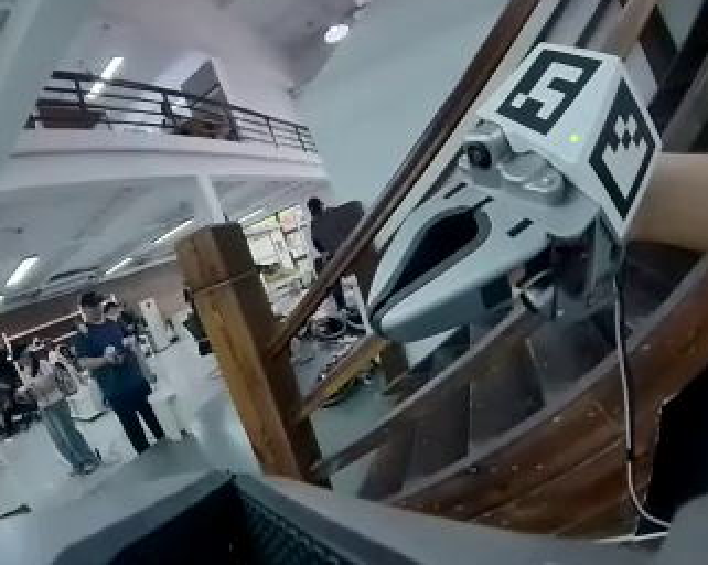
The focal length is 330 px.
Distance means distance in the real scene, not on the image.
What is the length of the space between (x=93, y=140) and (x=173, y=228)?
2467 mm

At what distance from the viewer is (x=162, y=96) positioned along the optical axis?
3596 mm

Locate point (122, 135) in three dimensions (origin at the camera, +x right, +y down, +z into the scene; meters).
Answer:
(-2.045, -1.477, 2.511)

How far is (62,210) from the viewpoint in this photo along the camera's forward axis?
2.791 meters

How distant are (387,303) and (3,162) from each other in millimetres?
2428

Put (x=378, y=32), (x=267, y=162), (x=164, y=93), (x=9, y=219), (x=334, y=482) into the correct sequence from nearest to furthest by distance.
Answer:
1. (x=334, y=482)
2. (x=378, y=32)
3. (x=9, y=219)
4. (x=164, y=93)
5. (x=267, y=162)

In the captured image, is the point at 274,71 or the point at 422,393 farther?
the point at 274,71

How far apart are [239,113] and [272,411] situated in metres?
5.635

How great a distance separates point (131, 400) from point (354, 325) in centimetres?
254.4

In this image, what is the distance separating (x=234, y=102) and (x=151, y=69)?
4.909ft

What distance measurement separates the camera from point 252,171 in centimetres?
459.7

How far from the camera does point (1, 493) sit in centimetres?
174.5

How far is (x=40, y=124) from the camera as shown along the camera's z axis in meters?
2.037

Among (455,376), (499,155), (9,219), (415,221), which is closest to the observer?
(499,155)

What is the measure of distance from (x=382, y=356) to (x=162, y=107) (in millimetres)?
3896

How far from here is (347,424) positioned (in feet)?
6.948

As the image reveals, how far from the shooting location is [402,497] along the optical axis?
1.019 meters

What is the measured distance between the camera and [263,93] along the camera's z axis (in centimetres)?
609.7

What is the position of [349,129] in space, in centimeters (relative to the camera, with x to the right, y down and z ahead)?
(1.1, -94.6, 205.9)

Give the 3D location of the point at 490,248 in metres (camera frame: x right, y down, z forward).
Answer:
(0.075, -0.019, 0.192)

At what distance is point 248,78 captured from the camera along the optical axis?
5.755 meters

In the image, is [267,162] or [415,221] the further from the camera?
[267,162]
